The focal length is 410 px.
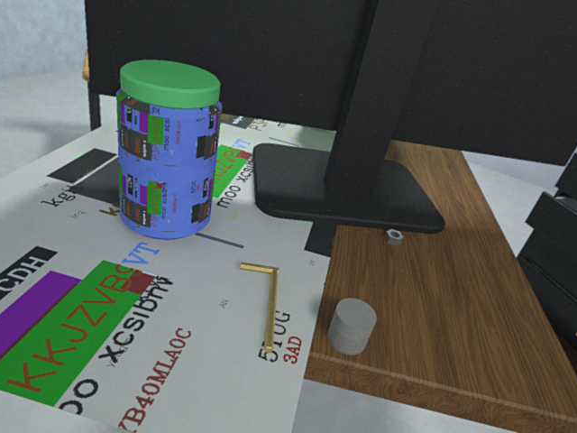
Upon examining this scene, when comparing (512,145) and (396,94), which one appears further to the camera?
(512,145)

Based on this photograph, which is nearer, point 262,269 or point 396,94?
point 262,269

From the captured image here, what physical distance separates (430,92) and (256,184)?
0.216 meters

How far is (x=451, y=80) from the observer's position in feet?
1.454

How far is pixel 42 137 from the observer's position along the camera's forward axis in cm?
206.3

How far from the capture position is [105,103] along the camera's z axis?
2.560 meters

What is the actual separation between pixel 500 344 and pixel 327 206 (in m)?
0.208

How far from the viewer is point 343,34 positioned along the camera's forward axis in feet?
1.337

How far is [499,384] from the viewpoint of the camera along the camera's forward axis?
0.297 m

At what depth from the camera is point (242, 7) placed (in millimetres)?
387

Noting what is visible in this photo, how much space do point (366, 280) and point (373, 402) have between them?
3.055ft

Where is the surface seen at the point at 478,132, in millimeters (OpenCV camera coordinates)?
(224, -99, 481)

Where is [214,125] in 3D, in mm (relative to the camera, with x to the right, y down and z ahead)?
(-58, -71, 327)

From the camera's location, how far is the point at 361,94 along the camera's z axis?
416 mm

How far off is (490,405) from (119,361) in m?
0.252

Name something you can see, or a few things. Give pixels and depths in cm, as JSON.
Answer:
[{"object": "cylinder", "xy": [352, 326], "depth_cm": 28.2}, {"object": "hex key", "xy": [271, 300], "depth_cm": 31.8}, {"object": "monitor", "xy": [362, 78], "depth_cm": 40.7}, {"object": "nut", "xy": [393, 237], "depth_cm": 42.1}]

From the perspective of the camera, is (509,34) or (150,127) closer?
(150,127)

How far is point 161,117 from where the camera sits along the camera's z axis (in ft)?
0.978
